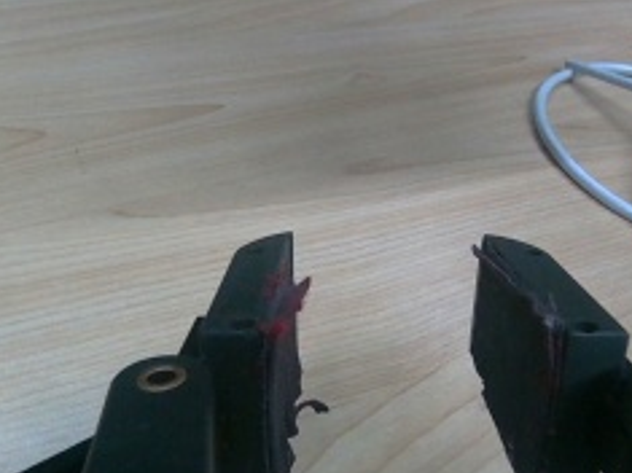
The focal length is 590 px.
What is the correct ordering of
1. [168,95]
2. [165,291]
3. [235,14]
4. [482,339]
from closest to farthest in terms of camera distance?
[482,339] → [165,291] → [168,95] → [235,14]

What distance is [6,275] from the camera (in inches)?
7.24

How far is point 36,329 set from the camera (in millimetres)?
173

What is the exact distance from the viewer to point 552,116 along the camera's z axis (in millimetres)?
288

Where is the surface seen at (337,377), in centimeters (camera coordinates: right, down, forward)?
(0.7, 4.3, 17.4)

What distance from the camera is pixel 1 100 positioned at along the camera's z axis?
240mm

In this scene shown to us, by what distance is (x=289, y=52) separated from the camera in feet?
0.97

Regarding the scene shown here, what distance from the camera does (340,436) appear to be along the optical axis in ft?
0.53

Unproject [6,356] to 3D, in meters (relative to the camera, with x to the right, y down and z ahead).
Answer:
(-0.087, 0.034, 0.166)

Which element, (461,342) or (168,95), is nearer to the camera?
(461,342)

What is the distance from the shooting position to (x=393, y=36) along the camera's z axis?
1.053 feet

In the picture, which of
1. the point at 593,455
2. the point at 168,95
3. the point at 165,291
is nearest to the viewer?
the point at 593,455

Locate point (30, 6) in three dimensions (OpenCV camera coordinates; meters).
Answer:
(-0.137, -0.110, 0.290)

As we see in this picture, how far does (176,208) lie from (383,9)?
0.20m

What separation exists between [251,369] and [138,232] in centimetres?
13.8

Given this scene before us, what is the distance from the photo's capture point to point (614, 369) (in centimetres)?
7.4

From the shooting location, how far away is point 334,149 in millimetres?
248

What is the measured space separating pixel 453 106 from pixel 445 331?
0.13 metres

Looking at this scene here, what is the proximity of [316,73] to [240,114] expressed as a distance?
0.166 ft

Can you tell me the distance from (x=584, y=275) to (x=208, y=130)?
160mm

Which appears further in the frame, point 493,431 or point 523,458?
point 493,431

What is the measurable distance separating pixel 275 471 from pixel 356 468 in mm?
82

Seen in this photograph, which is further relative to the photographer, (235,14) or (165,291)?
(235,14)
